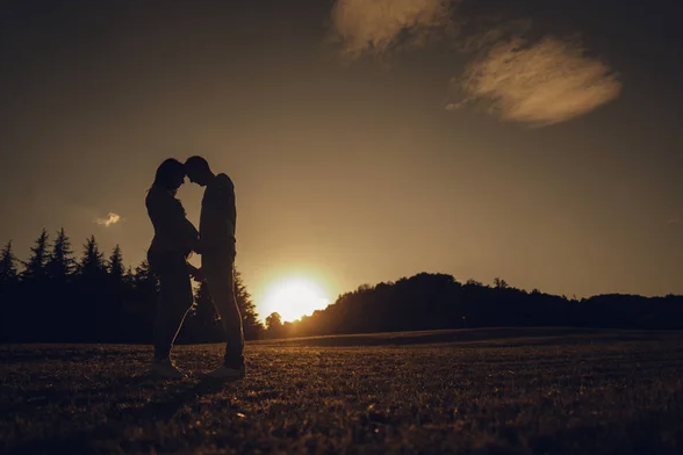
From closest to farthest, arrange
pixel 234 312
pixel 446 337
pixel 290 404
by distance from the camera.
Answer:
1. pixel 290 404
2. pixel 234 312
3. pixel 446 337

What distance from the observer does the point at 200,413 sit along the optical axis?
3.30 m

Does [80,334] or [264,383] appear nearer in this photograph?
[264,383]

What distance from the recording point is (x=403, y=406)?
11.3ft

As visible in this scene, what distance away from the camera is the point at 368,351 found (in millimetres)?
16077

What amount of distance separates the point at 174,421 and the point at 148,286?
65.0 m

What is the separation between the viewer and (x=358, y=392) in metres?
4.65

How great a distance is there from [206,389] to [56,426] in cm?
194

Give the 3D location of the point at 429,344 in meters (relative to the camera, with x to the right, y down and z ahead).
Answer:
(6.44, 8.58, 31.69)

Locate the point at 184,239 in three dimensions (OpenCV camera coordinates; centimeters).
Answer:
(-232, 18, 637)

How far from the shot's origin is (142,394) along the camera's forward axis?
14.5 ft

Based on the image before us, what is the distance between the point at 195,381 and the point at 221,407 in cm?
208

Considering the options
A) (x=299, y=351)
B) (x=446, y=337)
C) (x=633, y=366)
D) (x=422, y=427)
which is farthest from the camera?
(x=446, y=337)

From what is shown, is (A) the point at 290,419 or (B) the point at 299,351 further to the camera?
(B) the point at 299,351

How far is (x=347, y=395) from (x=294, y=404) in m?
0.84

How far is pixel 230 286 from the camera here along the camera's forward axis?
6.46 meters

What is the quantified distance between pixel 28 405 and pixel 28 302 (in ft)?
209

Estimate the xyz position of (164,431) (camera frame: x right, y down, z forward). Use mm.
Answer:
(-1077, 1239, 2624)

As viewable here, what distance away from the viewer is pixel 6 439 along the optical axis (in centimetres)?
251

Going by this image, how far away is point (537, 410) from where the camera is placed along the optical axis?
2.97 meters

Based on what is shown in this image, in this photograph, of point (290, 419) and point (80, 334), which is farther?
point (80, 334)

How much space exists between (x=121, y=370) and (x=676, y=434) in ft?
23.9

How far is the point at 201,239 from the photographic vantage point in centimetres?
649
